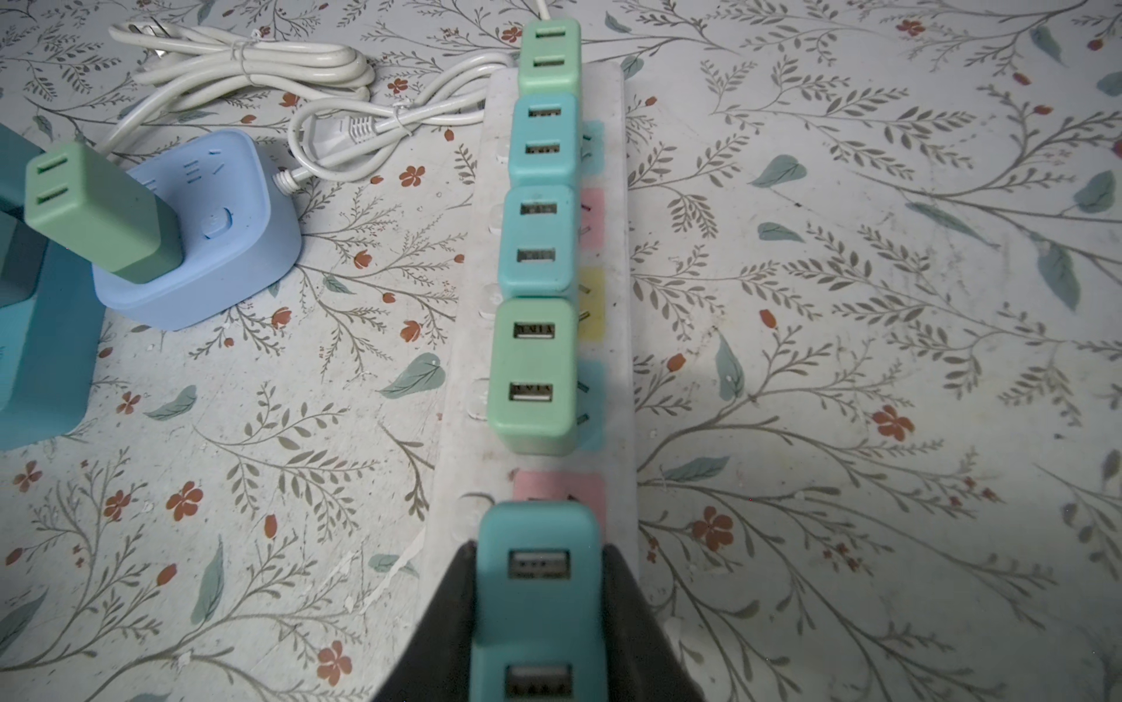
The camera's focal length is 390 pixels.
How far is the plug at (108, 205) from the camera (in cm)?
17.4
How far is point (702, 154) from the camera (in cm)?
23.2
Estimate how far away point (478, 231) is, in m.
0.19
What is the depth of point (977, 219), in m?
0.20
